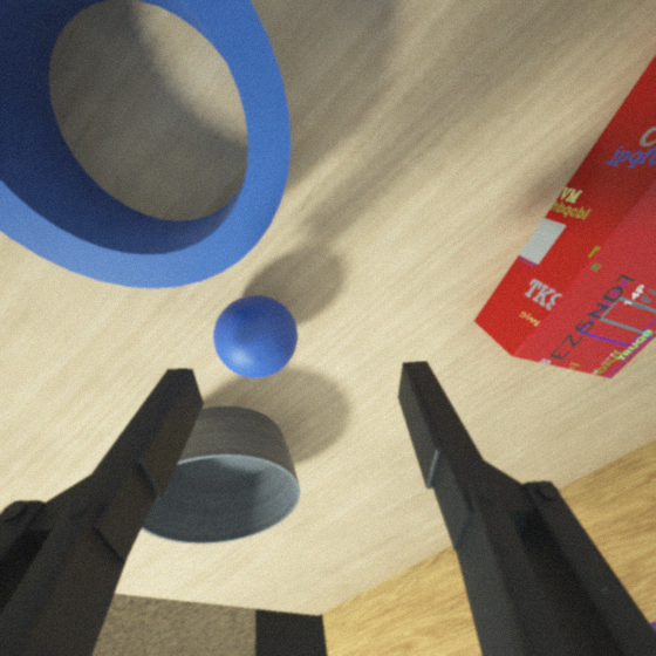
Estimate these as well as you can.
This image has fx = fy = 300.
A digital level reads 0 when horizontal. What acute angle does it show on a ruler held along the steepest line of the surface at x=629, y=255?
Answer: about 0°
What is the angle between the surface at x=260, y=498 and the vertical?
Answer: about 12°
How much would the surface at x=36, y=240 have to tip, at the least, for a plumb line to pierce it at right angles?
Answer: about 0°
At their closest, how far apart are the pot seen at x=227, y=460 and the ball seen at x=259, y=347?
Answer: about 5.1 centimeters
